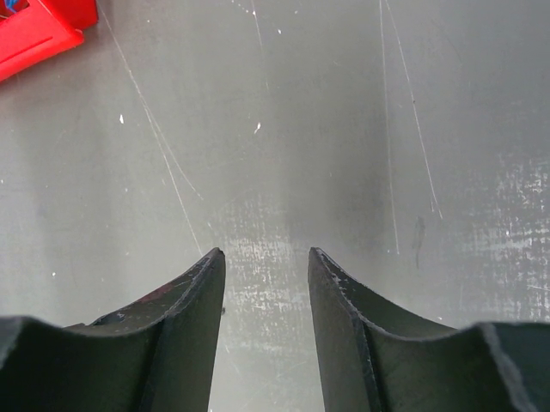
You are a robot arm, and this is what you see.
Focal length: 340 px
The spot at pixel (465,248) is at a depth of 0.162 m.
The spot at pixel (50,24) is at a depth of 0.210 m.
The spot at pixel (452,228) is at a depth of 0.164 m.
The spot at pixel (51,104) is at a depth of 0.279 m.
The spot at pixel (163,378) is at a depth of 0.062 m.
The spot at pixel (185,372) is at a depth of 0.077 m.
